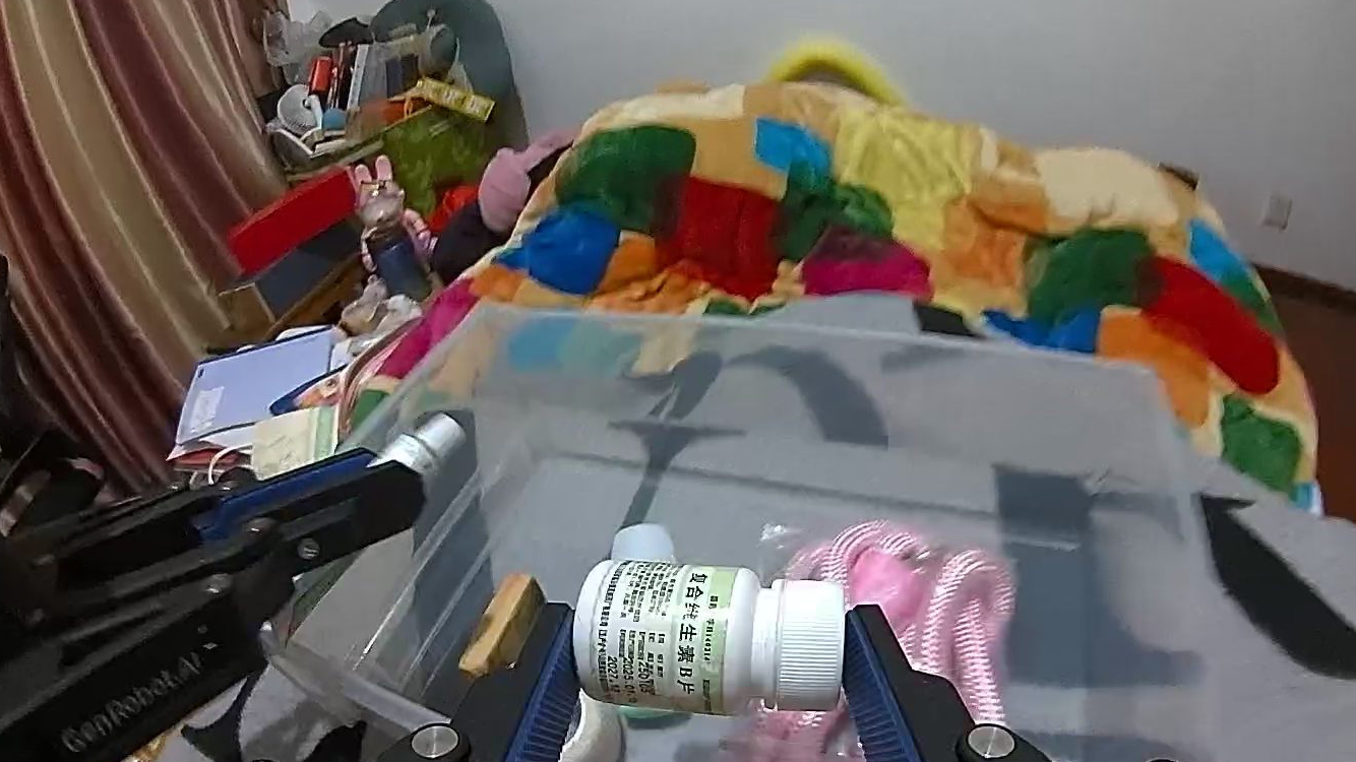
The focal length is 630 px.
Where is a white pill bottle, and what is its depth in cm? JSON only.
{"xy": [710, 641], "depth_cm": 10.5}
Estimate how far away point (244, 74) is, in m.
1.21
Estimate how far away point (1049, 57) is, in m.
1.10
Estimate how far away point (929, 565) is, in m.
0.18
